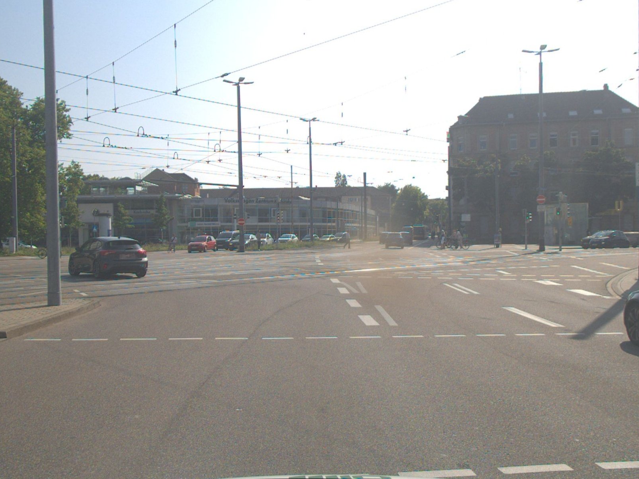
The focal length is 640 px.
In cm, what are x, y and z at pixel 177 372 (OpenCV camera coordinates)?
(-160, 143, 724)

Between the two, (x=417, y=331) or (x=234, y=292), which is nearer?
(x=417, y=331)

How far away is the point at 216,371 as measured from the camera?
24.1 ft

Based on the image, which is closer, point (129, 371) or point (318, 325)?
point (129, 371)

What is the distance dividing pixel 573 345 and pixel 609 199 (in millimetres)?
78337

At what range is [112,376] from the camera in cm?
692

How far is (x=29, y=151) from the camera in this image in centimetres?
6626

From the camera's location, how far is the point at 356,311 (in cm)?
1348

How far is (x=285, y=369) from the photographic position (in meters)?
7.53

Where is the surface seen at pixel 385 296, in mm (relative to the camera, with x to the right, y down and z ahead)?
(1661, 1377, 16405)

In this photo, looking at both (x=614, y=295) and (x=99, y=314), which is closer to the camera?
(x=99, y=314)

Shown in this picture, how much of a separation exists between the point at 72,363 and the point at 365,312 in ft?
22.4

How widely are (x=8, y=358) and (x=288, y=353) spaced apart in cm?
349

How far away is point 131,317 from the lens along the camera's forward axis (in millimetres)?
11823

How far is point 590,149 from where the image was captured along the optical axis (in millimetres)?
78898

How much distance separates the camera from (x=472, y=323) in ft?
38.3

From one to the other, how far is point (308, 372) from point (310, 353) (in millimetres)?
1212

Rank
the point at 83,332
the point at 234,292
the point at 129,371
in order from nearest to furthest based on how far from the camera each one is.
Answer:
the point at 129,371, the point at 83,332, the point at 234,292

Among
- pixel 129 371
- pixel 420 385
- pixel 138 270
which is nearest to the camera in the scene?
pixel 420 385

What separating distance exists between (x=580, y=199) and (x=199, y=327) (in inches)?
3036

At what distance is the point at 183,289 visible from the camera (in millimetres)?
17412

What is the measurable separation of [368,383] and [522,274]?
61.5ft

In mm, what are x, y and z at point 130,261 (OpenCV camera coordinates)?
(-6612, 733, 22402)
